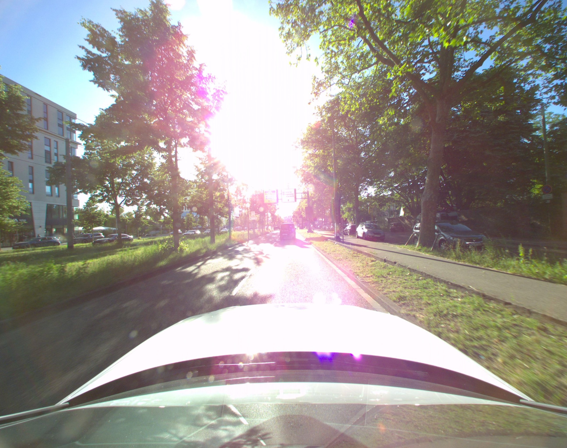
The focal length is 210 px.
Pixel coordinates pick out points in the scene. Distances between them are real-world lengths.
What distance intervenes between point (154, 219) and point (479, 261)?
8614 centimetres

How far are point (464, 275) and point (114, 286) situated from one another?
852 cm

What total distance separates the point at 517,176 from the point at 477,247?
77.6 feet

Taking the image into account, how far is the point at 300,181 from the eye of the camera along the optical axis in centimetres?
4608

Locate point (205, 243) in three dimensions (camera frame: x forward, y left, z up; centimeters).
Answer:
(1580, 611, -151)

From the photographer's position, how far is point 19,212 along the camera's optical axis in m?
22.8

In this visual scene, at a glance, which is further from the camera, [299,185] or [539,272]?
[299,185]

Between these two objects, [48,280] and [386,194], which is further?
[386,194]

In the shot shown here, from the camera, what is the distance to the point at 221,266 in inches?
323

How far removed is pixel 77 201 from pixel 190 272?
52378mm

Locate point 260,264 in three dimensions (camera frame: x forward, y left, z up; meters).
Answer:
(8.39, 1.08, -1.64)

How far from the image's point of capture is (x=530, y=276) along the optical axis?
4.92 m

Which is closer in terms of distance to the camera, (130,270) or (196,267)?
(130,270)

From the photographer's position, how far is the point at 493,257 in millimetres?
6840

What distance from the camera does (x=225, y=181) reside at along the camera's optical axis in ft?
64.9

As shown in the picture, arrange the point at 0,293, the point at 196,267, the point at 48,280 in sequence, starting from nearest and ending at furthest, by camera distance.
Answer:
the point at 0,293, the point at 48,280, the point at 196,267

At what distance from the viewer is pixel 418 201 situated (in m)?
41.0

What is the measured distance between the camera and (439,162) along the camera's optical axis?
947 centimetres

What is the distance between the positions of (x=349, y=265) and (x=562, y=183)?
24.2 metres

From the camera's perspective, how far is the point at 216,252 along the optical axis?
494 inches

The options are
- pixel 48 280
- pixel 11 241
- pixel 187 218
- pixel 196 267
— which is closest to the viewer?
pixel 48 280

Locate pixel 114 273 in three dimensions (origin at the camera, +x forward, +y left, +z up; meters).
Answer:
(5.97, 4.88, -1.40)

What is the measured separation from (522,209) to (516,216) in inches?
29.2
